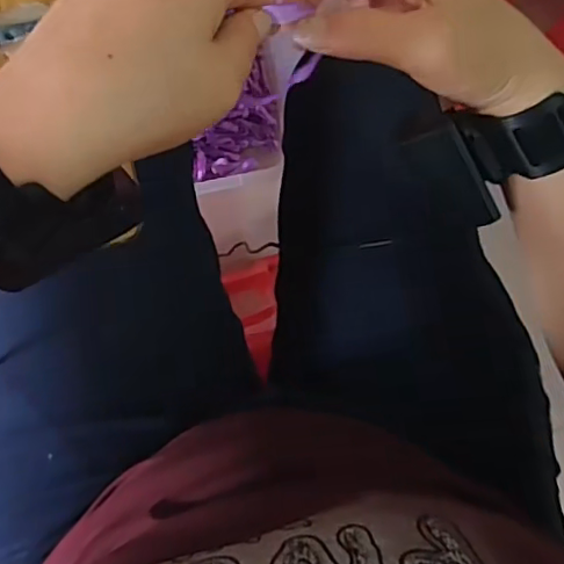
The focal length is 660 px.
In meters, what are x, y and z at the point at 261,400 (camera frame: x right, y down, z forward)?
(-0.016, 0.080, 0.481)

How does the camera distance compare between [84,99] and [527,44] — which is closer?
[84,99]

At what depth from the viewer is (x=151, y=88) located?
0.743ft

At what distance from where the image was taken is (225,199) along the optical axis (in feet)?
3.483

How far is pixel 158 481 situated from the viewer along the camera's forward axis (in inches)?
16.18

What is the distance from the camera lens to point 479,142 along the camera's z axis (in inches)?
13.31

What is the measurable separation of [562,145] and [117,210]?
20.7cm

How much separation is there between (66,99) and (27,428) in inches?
11.46

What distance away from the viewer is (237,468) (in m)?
0.391

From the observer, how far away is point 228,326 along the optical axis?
0.530 meters

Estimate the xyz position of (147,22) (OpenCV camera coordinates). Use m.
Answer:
(-0.047, -0.091, 0.219)

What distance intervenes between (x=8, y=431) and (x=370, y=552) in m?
0.274

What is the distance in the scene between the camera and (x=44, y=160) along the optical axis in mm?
215

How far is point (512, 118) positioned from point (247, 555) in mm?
226

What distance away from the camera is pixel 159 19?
221 millimetres

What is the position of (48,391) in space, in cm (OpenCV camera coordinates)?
(-15.4, 7.0, 44.0)

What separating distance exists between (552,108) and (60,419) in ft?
1.129

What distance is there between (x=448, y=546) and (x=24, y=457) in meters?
0.282

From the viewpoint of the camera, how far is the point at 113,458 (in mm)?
444
